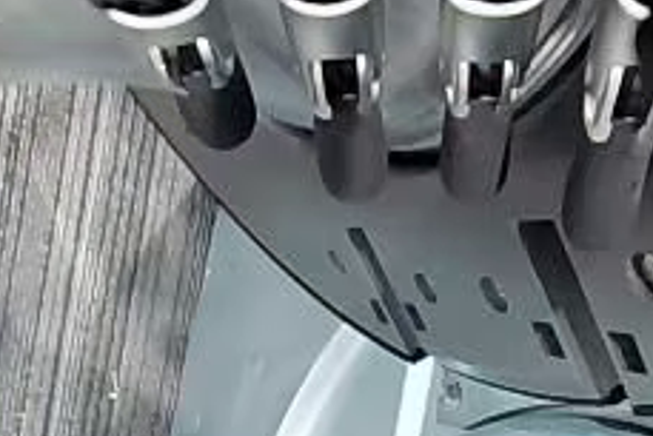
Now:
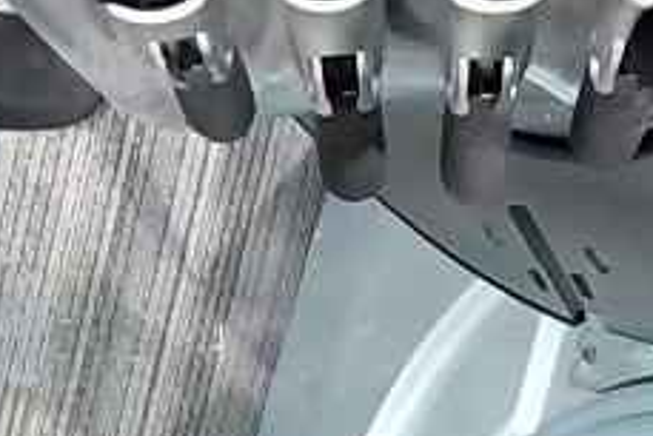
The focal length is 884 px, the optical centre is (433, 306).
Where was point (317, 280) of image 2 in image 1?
[208, 318]
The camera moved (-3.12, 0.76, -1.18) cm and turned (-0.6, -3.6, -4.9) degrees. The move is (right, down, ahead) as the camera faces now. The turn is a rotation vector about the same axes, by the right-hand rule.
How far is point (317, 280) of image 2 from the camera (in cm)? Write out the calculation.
Match in image 1: (208, 318)
Lens distortion: small
With the camera's turn undone = (208, 318) rotated by (0.6, 3.6, 4.9) degrees = (266, 292)
Shift in x = 266 - 317 = -51 px
Pixels from centre = 266 - 433 = -167 px
Depth = (focal length * move right - pixels from centre * move ahead) / shift = (884 * (-3.12) - (-167) * (-1.18)) / (-51) = (-2758.08 - 197.06) / (-51) = -2955.14 / (-51) = 57.9 cm
